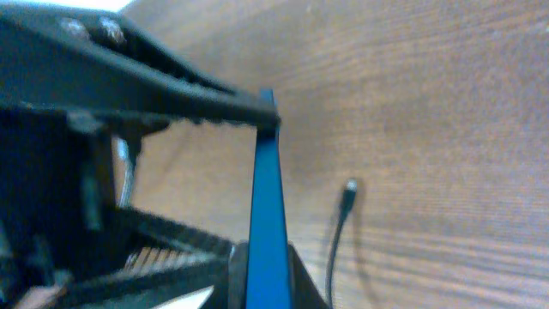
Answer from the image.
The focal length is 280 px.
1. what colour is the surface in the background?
Greyish brown
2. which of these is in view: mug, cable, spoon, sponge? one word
Cable
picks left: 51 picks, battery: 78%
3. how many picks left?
There are 51 picks left.
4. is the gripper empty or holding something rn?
The gripper is holding something.
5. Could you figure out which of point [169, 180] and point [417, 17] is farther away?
point [169, 180]
